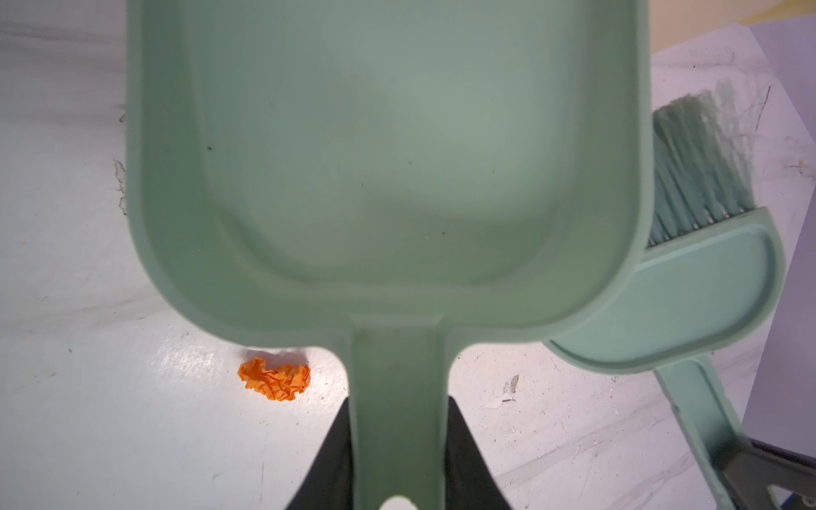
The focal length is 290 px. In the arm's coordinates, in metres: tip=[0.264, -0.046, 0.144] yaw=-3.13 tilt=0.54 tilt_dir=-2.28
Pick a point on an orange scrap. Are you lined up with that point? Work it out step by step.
Orange scrap: at (274, 378)
Where the gripper would land: (398, 417)
Offset right in the picture ≈ -0.041 m
Offset up in the picture ≈ -0.037 m, ignoring height (the point only appears above the landing spot because of the viewpoint)
Picture right, in the arm's axes = (cos(yaw), sin(yaw)) = (cos(-3.13), sin(-3.13)) = (-1.000, -0.012)
Picture up, in the arm's axes = (-sin(yaw), cos(yaw)) = (0.012, -1.000)
Move = offset right * picture right + offset up * picture up = -0.041 * (-1.000, -0.012) + (-0.037) * (0.012, -1.000) = (0.041, 0.037) m
Goal = tip + move = (0.264, -0.046) + (0.041, 0.037) = (0.305, -0.009) m
Length of the move = sqrt(0.041^2 + 0.037^2) = 0.055 m
Lined up (within 0.02 m)? 0.055 >= 0.02, so no
